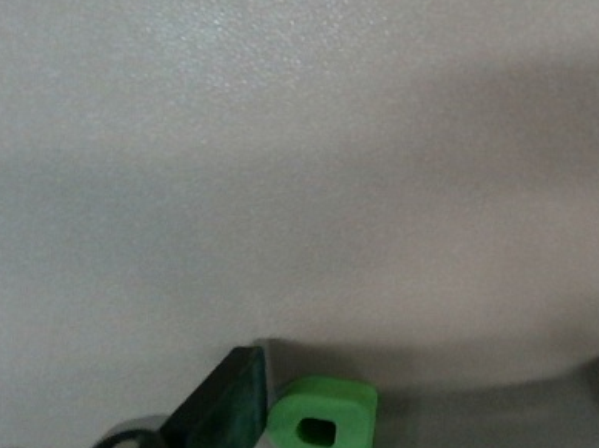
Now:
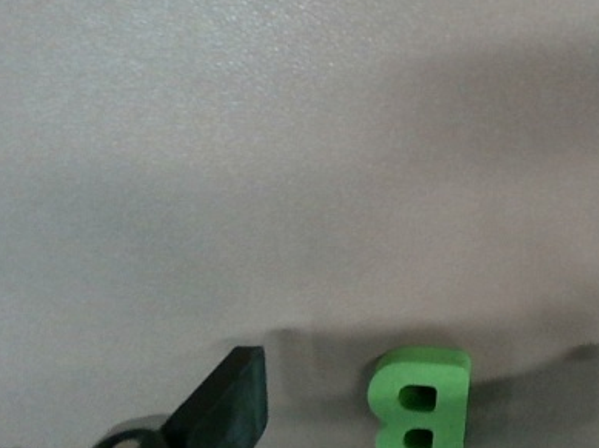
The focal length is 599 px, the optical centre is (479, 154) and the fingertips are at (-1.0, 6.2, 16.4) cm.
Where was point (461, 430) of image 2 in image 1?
out of view
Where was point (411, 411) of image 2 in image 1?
[310, 445]
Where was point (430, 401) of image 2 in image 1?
[329, 435]
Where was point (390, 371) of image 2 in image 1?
[289, 403]
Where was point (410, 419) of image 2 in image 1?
out of view
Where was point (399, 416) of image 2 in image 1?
out of view
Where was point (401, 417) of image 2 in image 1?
out of view
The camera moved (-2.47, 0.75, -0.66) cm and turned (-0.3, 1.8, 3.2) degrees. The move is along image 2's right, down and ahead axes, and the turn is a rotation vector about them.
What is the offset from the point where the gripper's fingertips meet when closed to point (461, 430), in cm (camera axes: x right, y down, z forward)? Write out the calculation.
Match in image 1: out of view, so can't triangulate
Estimated depth ≈ 15.0 cm
Right of the camera = (x - centre x) · depth / focal length = (461 - 479) · 15.0 / 599 = -0.5 cm
Down from the camera = (y - centre y) · depth / focal length = (430 - 154) · 15.0 / 599 = 6.9 cm
From the fingertips = (right, down, depth) - fingertips = (-0.5, 6.9, 15.0) - (-1.0, 6.2, 16.4) = (0.5, 0.7, -1.4) cm
Between the fingers? yes
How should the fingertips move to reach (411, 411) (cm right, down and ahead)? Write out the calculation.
Match in image 1: (310, 445)
Lens distortion: small
Corrected for the turn = (310, 445) rotated by (0.3, -1.8, -3.2) degrees = (307, 453)
Shift in x = 307 - 411 = -104 px
Pixels from centre = 307 - 479 = -172 px
Depth = (focal length · move right - pixels from centre · move ahead) / shift = (599 · (-2.47) - (-172) · (-0.66)) / (-104) = (-1479.53 - 113.52) / (-104) = -1593.05 / (-104) = 15.3 cm
Right of the camera = (x - centre x) · depth / focal length = (411 - 479) · 15.3 / 599 = -1.7 cm
Down from the camera = (y - centre y) · depth / focal length = (411 - 154) · 15.3 / 599 = 6.6 cm
From the fingertips = (right, down, depth) - fingertips = (-1.7, 6.6, 15.3) - (-1.0, 6.2, 16.4) = (-0.7, 0.4, -1.1) cm
Between the fingers? yes
